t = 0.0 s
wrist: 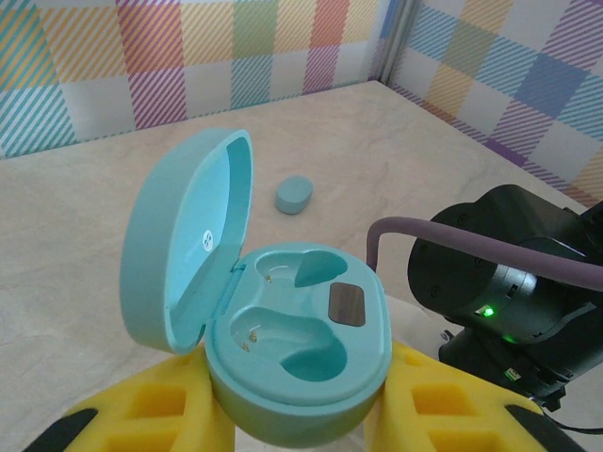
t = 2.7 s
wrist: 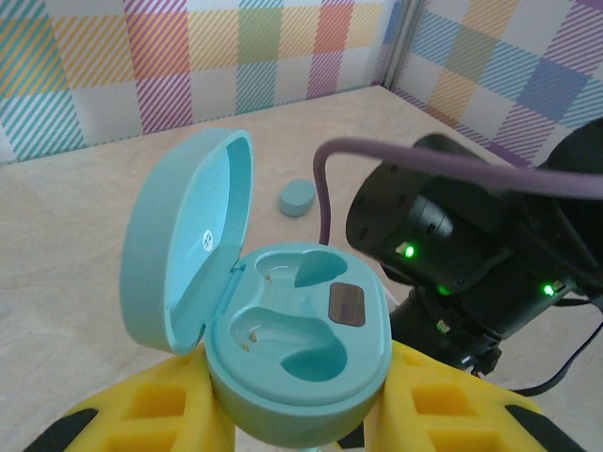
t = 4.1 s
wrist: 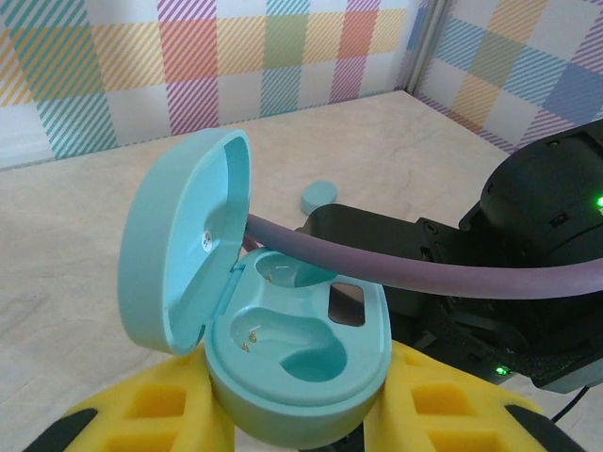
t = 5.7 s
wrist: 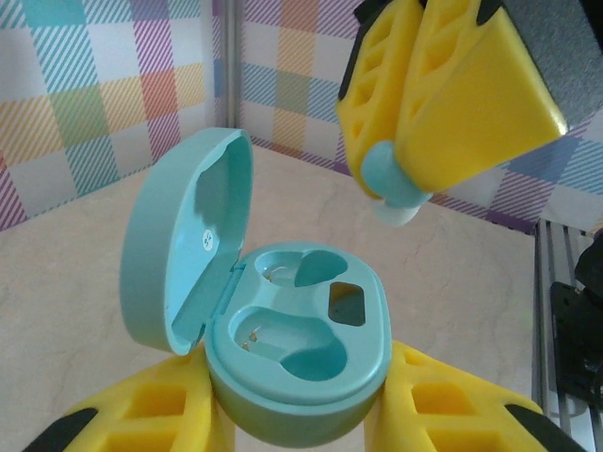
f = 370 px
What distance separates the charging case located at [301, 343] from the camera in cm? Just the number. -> 7.9
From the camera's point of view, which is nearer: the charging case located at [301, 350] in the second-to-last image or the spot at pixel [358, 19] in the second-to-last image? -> charging case located at [301, 350] in the second-to-last image
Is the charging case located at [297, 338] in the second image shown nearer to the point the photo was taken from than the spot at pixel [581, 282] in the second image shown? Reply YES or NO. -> YES
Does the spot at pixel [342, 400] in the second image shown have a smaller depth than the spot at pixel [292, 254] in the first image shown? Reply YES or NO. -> YES
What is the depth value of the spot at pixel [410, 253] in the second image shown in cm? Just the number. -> 17.2
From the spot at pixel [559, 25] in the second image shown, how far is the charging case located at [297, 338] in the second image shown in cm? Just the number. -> 80.8
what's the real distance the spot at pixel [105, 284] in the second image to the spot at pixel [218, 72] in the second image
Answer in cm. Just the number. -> 40.6
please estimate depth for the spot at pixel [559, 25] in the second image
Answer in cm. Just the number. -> 63.4
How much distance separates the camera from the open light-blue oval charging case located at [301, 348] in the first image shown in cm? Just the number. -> 8.2
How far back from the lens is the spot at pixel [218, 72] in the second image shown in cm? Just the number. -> 61.9
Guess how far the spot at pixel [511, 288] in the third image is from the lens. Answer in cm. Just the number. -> 8.6
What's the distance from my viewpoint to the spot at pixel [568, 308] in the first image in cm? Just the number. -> 17.2
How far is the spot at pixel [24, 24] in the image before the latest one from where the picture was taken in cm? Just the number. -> 42.8
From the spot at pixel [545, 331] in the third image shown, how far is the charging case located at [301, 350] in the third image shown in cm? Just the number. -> 10.0
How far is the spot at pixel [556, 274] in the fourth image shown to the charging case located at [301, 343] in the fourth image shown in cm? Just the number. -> 64.1
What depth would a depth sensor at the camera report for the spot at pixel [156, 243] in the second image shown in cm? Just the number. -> 6.1
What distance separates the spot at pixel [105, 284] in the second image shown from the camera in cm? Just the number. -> 37.8
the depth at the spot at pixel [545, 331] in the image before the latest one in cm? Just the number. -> 12.8
